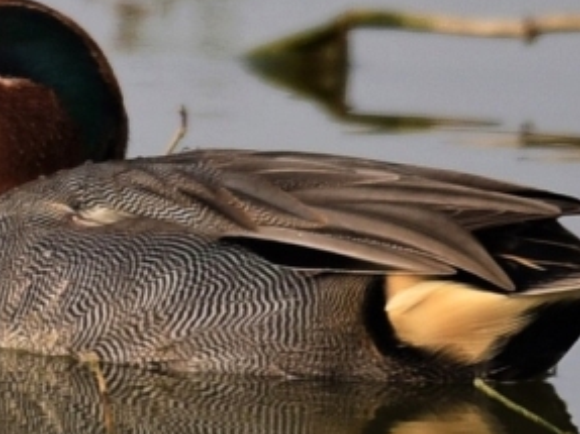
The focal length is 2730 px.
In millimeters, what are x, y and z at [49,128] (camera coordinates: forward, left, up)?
(8649, 762, 282)

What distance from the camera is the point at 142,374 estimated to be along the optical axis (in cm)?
777

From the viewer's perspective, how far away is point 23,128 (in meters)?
8.68

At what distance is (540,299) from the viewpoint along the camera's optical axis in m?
7.42

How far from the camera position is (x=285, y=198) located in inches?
302

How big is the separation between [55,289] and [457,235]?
48.9 inches

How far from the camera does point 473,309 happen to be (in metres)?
7.44

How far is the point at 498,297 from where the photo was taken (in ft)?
24.3

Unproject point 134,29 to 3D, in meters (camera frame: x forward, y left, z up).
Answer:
(12.26, 0.70, 0.84)

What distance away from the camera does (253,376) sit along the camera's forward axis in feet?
25.3

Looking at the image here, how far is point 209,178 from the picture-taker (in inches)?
309

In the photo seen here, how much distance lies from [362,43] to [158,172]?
4848 mm

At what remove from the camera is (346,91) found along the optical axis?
11491 mm

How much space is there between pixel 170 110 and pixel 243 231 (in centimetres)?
314

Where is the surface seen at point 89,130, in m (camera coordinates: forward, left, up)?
(8.62, 0.63, 0.27)

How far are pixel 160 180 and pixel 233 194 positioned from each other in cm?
26
